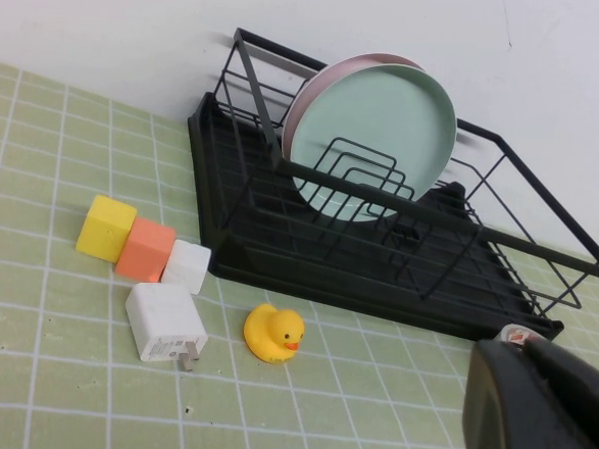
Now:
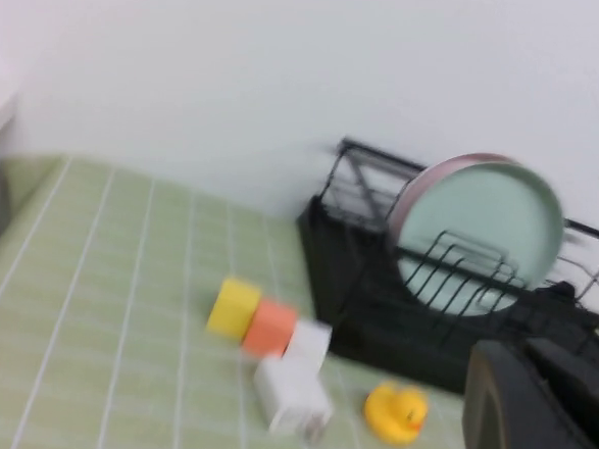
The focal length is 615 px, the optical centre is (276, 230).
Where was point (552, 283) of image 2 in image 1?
[443, 183]
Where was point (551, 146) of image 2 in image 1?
[452, 46]
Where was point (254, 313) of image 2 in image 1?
[128, 234]
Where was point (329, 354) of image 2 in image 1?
[212, 271]
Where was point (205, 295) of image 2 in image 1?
[75, 211]
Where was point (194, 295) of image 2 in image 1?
[63, 211]
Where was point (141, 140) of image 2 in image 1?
[2, 24]
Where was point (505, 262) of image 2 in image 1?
[395, 170]
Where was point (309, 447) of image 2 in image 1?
[182, 374]
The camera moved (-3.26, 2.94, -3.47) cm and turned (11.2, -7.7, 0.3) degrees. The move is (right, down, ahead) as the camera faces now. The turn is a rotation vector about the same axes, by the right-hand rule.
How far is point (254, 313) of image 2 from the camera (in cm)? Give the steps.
In image 1: (128, 234)
Lens distortion: small
With the camera's turn undone = (128, 234) rotated by (-11.2, 7.7, -0.3) degrees = (212, 355)
Parallax in x = 212 - 254 = -42 px
Pixels from centre = 212 - 276 = -64 px
Depth = (focal length * move right - pixels from centre * move ahead) / parallax = (615 * (-3.26) - (-64) * (-3.47)) / (-42) = (-2004.9 - 222.08) / (-42) = -2226.98 / (-42) = 53.0 cm
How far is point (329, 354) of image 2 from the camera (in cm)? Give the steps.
In image 1: (212, 271)
Lens distortion: small
With the camera's turn undone = (212, 271) rotated by (-11.2, 7.7, -0.3) degrees = (295, 395)
Parallax in y = 395 - 354 = 41 px
Pixels from centre = 395 - 230 = 165 px
Depth = (focal length * move down - pixels from centre * move ahead) / parallax = (615 * 2.94 - 165 * (-3.47)) / 41 = (1808.1 - (-572.55)) / 41 = 2380.65 / 41 = 58.1 cm
